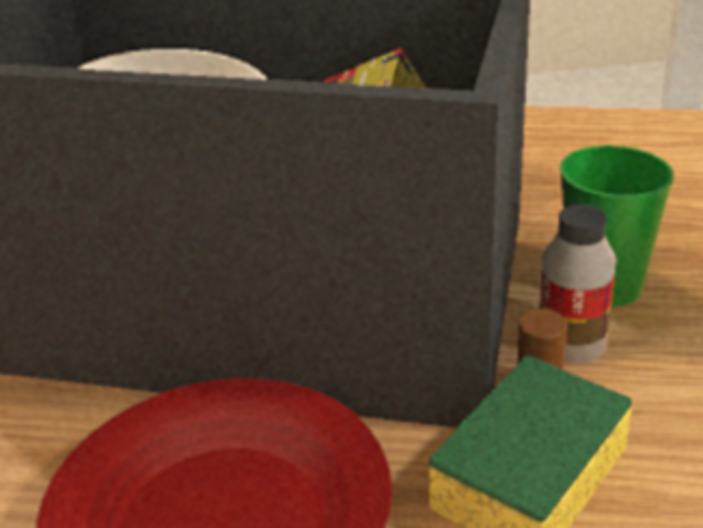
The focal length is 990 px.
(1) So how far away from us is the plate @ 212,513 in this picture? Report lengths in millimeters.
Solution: Roughly 564 millimeters.
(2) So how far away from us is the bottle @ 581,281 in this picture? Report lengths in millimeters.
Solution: Roughly 627 millimeters.
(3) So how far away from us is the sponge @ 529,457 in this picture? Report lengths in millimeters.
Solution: Roughly 540 millimeters.
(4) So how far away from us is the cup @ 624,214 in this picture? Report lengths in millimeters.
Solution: Roughly 659 millimeters.
